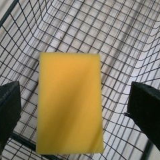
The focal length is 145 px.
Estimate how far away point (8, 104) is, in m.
0.076
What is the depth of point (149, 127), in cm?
7.8
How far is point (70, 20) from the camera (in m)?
0.201
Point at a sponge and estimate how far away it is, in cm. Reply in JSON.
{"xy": [70, 101], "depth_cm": 15.0}
